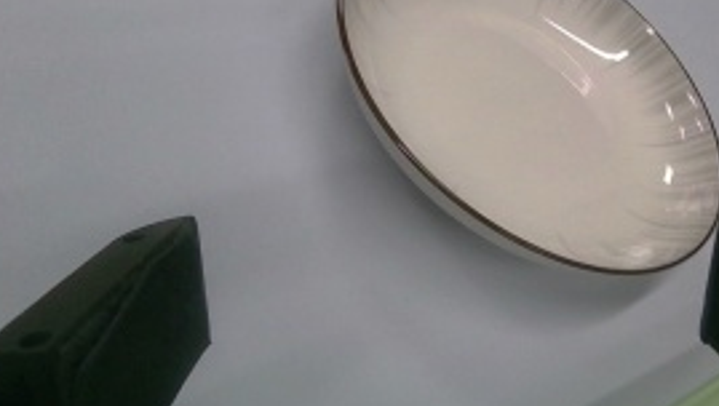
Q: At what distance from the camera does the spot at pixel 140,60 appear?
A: around 20.4 centimetres
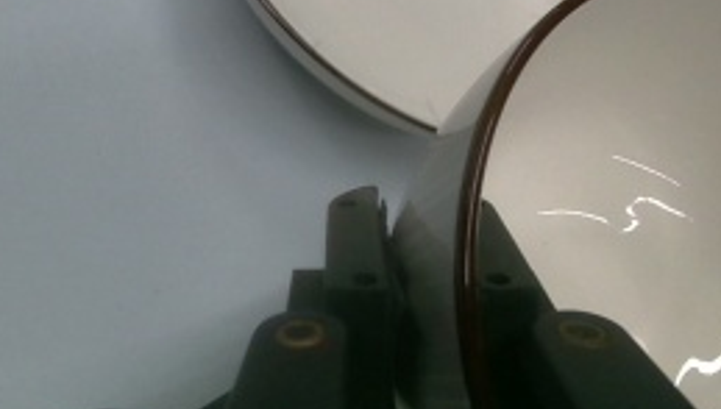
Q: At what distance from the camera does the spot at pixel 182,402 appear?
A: around 15.8 centimetres
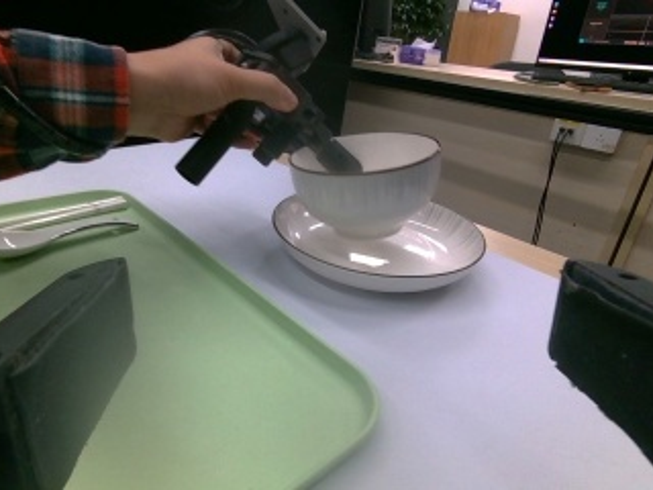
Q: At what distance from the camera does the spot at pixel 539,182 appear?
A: around 140.8 centimetres
